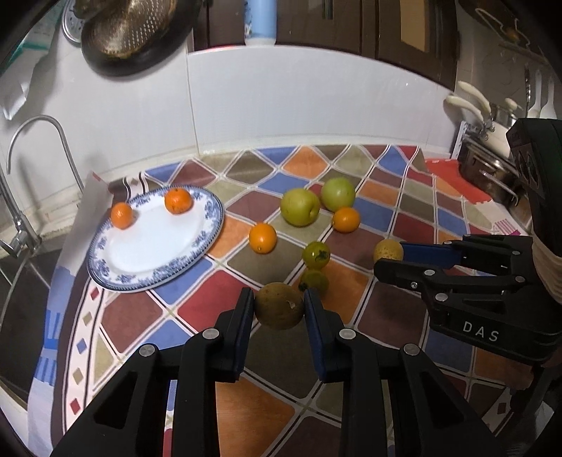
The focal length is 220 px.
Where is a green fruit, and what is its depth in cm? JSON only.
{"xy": [317, 252], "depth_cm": 21.4}
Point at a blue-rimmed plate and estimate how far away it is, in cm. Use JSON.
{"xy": [139, 257], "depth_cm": 23.6}
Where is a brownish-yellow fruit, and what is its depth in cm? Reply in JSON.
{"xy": [278, 305], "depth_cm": 10.7}
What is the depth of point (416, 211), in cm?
31.3
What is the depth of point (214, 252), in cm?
24.6
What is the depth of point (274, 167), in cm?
39.4
